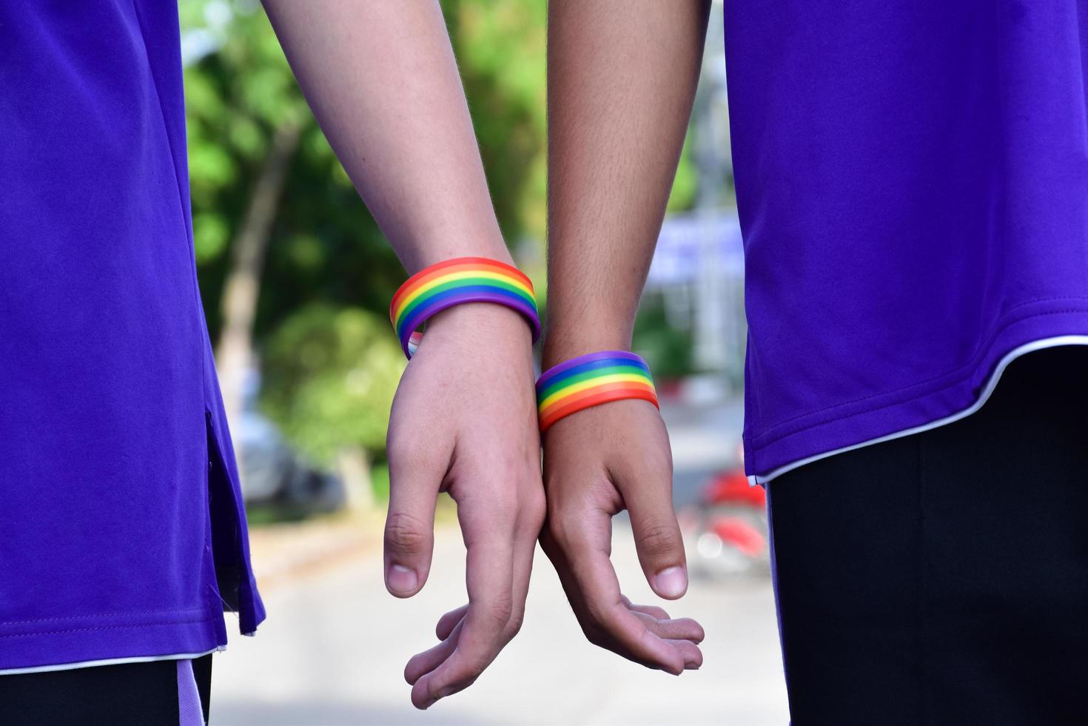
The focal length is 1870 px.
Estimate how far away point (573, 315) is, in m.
0.894
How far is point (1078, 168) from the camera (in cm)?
72.2
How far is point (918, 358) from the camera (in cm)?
75.2
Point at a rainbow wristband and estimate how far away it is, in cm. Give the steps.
Pixel: (459, 292)
Endpoints: (389, 306), (532, 283)
Span in the image = √((532 - 389)² + (306 - 283)²) = 145 px
True span ≈ 6.5 cm
Depth = focal length × true span / span in the image = 1870 × 6.5 / 145 = 83.8 cm
